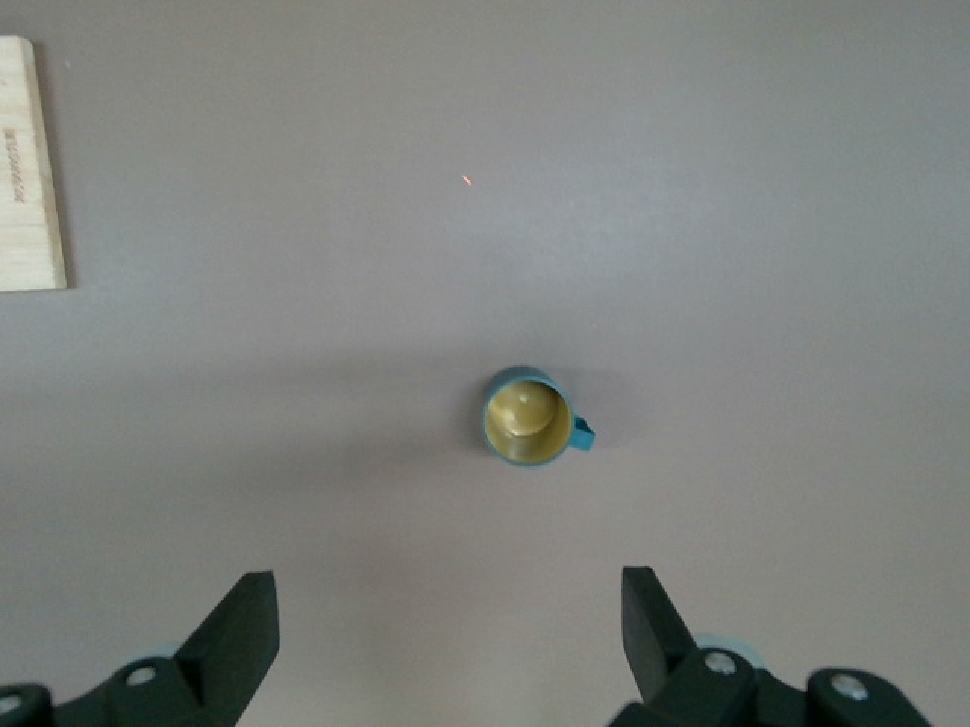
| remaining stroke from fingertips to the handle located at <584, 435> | 0.40 meters |
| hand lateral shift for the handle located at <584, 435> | Right 0.11 meters |
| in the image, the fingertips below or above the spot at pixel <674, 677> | Above |
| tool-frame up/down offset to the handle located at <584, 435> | Down 0.05 meters |
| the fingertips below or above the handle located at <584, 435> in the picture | Below |
